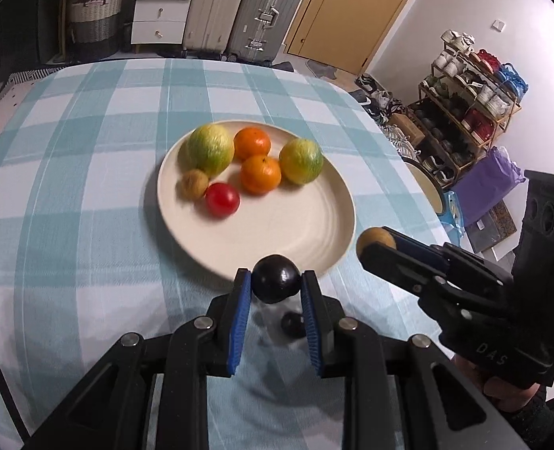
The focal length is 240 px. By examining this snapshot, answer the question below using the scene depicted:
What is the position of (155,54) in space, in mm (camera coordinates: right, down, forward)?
(-893, -1227, 1292)

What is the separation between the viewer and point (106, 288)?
0.564 feet

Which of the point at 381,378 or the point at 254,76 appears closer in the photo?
the point at 381,378

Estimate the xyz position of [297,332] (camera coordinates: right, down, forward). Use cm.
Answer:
(1.8, 9.4, 19.9)

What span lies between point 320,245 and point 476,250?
1906 mm

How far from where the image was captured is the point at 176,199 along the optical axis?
23.7cm

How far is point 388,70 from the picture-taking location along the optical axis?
2114 millimetres

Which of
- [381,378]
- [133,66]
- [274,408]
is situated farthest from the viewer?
[133,66]

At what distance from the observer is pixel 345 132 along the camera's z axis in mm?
442

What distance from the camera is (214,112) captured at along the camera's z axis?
339 millimetres

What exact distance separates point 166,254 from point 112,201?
0.086 metres

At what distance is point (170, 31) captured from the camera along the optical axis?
3.770 feet

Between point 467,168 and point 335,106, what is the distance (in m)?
1.585

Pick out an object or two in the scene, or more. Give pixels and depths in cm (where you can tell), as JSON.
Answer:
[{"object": "red tomato", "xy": [222, 200], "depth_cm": 22.8}, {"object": "plate", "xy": [322, 219], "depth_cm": 29.0}, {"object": "counter", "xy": [64, 211]}, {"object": "dark plum", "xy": [276, 283], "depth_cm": 12.8}]

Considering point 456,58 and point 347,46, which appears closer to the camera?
point 456,58

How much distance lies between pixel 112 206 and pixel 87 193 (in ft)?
0.131

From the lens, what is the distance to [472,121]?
1210 mm

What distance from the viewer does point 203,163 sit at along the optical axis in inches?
9.32
